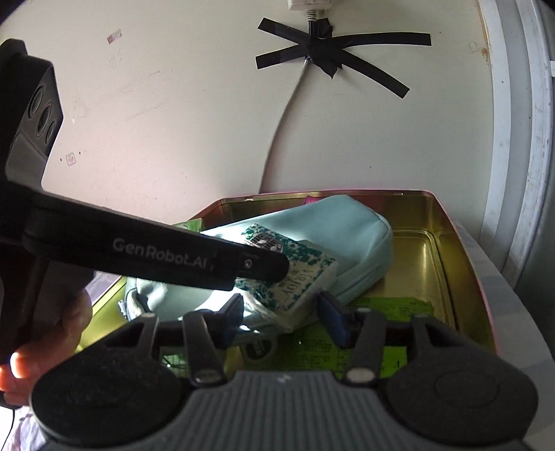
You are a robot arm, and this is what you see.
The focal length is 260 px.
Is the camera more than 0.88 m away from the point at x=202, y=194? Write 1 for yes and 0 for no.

0

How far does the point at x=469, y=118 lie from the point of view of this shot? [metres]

Roughly 0.27 m.

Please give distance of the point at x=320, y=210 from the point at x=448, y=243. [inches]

Roughly 5 in.

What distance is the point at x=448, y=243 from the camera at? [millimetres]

Roughly 210 mm.

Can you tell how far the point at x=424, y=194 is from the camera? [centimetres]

Roughly 27 cm.

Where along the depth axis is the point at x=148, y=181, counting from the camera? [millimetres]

Roughly 385 mm.

